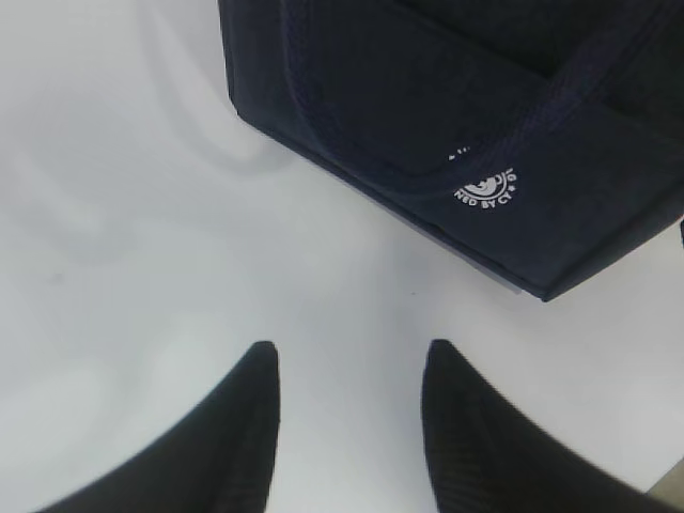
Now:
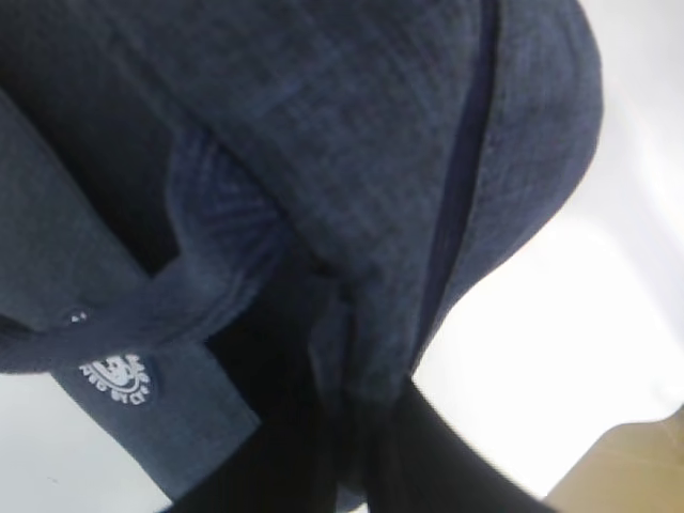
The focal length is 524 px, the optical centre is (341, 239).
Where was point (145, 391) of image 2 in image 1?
[512, 189]
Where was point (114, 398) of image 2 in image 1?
[484, 206]
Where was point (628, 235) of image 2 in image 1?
out of view
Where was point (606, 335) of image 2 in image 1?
out of view
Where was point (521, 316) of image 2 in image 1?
out of view
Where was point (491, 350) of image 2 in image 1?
out of view
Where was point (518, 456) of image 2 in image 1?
out of view
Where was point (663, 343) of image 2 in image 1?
out of view
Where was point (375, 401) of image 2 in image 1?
on the gripper
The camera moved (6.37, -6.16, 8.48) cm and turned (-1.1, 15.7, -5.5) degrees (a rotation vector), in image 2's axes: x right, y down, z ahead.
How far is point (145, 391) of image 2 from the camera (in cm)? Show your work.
Match in image 1: (512, 189)
Lens distortion: small
Corrected for the turn = (512, 189) rotated by (1.1, -15.7, 5.5) degrees = (367, 191)
Parallax in x = 367 − 145 = 222 px
Pixels from centre = 367 − 341 = 26 px
Depth = (focal length × move right − pixels from centre × move ahead) / parallax = (524 × 6.37 − 26 × 8.48) / 222 = (3337.88 − 220.48) / 222 = 3117.4 / 222 = 14.0 cm
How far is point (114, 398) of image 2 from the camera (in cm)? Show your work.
Match in image 1: (484, 206)
Lens distortion: small
Corrected for the turn = (484, 206) rotated by (1.1, -15.7, 5.5) degrees = (340, 204)
Parallax in x = 340 − 114 = 226 px
Pixels from centre = 340 − 341 = -1 px
Depth = (focal length × move right − pixels from centre × move ahead) / parallax = (524 × 6.37 − (-1) × 8.48) / 226 = (3337.88 − (-8.48)) / 226 = 3346.36 / 226 = 14.8 cm
